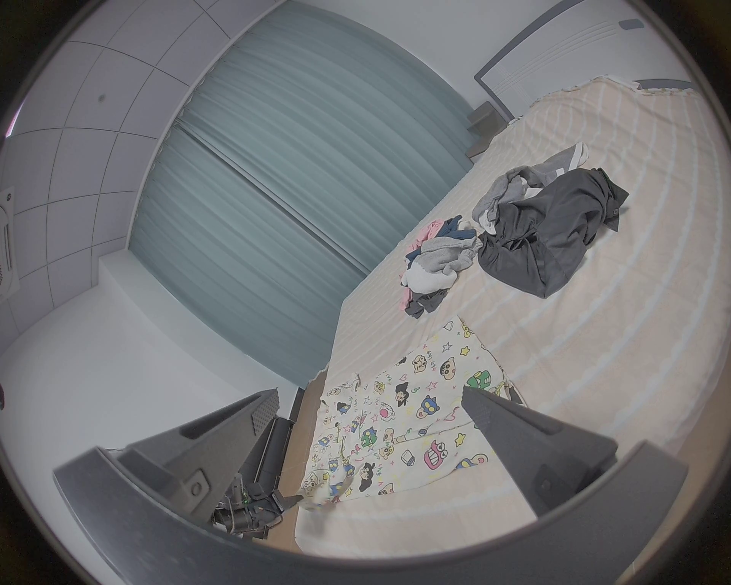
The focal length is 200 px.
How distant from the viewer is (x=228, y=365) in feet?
5.796

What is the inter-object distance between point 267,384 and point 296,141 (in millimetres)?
2418

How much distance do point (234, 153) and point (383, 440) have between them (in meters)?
2.077

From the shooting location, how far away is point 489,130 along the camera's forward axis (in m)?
1.153

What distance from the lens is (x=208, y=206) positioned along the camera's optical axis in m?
1.397

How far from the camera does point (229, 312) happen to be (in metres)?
1.806

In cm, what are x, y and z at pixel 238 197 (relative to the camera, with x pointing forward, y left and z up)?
(140.3, 108.0, 81.3)

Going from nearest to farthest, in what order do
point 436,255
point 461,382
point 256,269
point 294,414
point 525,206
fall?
point 461,382 → point 525,206 → point 436,255 → point 256,269 → point 294,414

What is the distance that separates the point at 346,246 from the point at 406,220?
21.29 inches

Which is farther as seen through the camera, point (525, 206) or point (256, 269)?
point (256, 269)

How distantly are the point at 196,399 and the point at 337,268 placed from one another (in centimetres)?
179.6

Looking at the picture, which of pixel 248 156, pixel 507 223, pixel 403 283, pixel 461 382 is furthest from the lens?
pixel 248 156

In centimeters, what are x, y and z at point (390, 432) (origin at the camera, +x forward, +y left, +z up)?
(37.9, -5.7, -30.8)

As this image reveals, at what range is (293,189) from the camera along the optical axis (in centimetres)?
141.4

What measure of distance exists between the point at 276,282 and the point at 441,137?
1899mm

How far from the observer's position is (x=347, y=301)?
58.74 inches

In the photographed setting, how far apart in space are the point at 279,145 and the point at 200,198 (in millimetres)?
872

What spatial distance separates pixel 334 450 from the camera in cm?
46.9

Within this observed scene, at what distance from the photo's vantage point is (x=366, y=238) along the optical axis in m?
1.591

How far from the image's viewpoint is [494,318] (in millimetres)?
371

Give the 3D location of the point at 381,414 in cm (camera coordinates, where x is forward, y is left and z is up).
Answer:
(43.8, -4.0, -30.0)

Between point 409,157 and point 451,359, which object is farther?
point 409,157

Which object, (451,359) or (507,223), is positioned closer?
(451,359)
